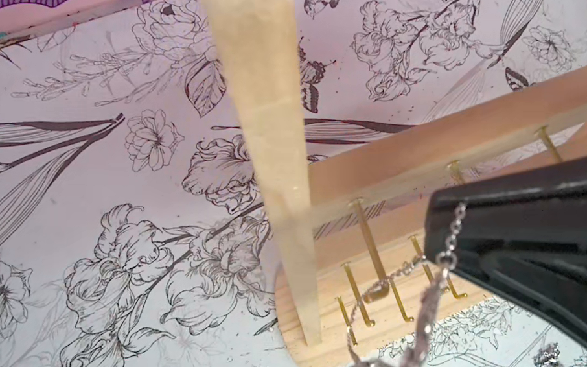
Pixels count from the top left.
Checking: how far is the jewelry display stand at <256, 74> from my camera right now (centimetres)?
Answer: 7.1 centimetres
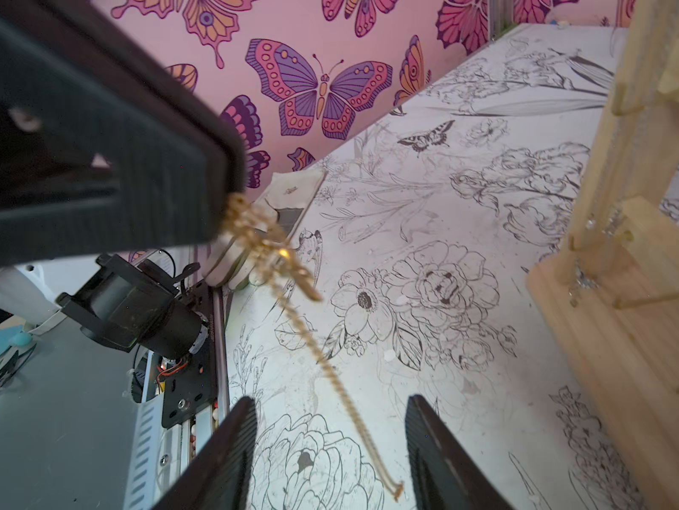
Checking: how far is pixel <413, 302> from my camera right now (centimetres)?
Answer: 30.5 centimetres
